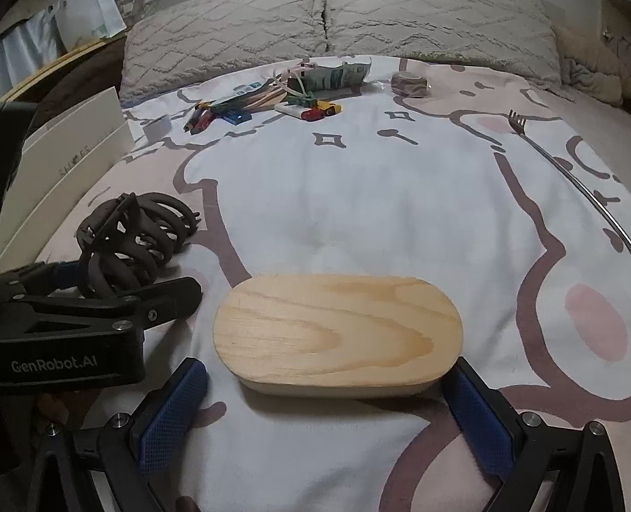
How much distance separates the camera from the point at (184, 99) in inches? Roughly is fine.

17in.

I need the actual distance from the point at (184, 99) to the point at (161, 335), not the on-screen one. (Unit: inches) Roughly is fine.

20in.

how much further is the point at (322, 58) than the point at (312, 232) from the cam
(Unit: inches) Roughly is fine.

9in.

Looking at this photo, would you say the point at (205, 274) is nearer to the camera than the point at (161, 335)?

Nope.

